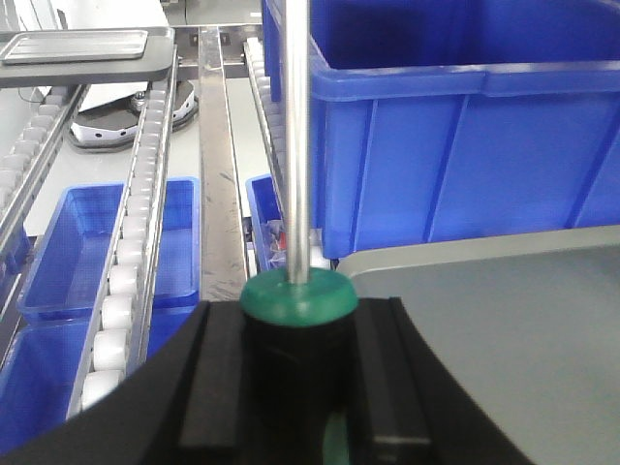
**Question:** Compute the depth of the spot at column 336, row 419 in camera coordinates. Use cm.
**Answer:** Somewhere near 10.0cm.

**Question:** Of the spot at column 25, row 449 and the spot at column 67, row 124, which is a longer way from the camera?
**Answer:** Looks like the spot at column 67, row 124.

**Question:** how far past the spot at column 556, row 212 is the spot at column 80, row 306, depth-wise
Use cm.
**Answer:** The spot at column 80, row 306 sits 45.4cm further back.

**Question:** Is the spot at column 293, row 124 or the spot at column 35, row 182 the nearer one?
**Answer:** The spot at column 293, row 124.

